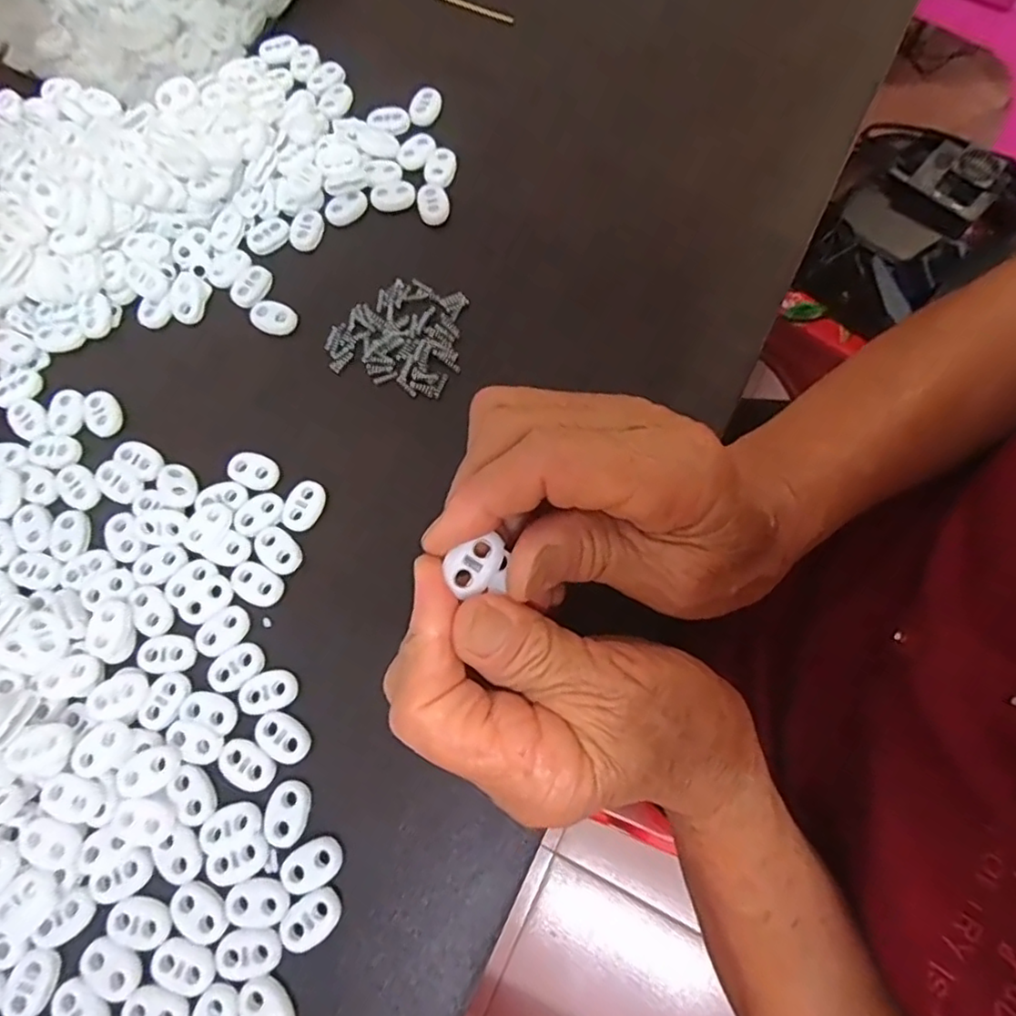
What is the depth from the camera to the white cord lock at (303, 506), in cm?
27.4
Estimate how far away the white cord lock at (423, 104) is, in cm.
33.8
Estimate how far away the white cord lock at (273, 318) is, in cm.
30.4
